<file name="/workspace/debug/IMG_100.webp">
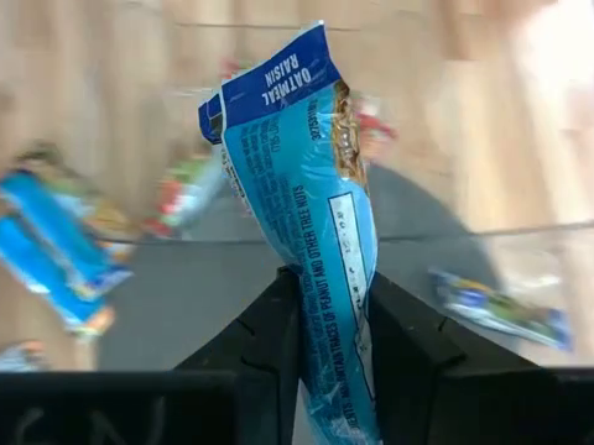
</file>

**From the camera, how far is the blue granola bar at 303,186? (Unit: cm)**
8.9

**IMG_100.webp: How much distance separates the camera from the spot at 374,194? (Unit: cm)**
37.9

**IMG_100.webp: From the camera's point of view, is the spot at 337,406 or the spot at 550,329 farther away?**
spot at 550,329

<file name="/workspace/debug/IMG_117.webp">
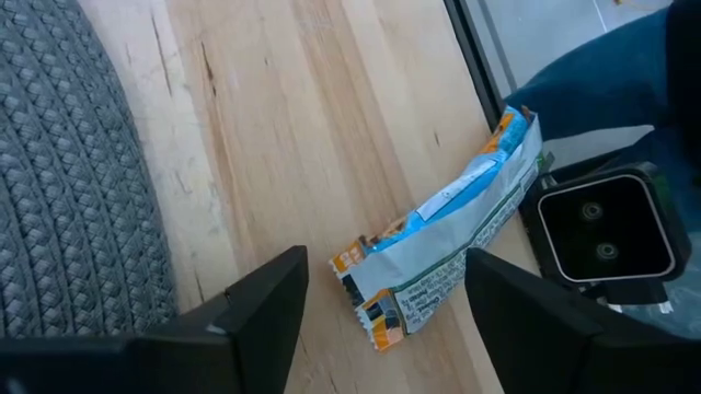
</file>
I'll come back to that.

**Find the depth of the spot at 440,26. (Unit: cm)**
15.9

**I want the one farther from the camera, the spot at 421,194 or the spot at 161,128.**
spot at 421,194

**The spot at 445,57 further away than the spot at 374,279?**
Yes

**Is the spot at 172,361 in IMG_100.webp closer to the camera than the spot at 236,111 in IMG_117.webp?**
No

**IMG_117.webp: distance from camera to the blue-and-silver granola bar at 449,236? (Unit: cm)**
11.7

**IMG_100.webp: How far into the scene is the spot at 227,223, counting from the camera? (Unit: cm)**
36.3

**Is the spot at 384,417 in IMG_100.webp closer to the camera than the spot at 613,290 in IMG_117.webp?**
Yes

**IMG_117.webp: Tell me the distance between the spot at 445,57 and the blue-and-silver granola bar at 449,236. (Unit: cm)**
8.5

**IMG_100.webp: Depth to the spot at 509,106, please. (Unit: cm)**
40.9

